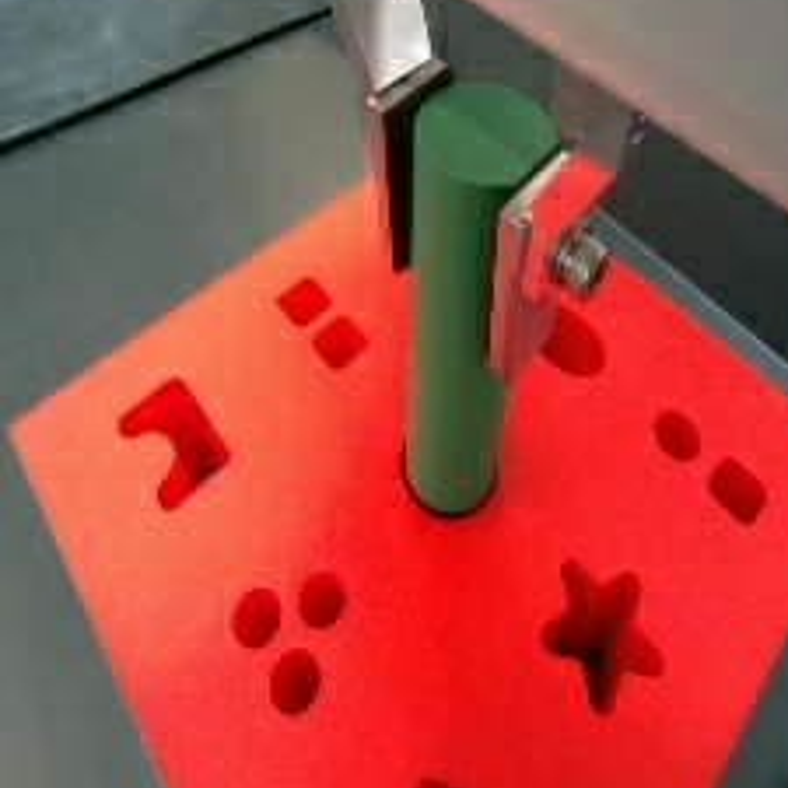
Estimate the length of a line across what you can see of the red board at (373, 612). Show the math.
Physical size ≈ 23.4 cm
Endpoints: (160, 759), (741, 361)
Size in the image = √((741 − 160)² + (759 − 361)²) = 704 px
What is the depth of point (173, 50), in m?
0.412
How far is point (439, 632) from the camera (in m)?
0.169
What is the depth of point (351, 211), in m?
0.266
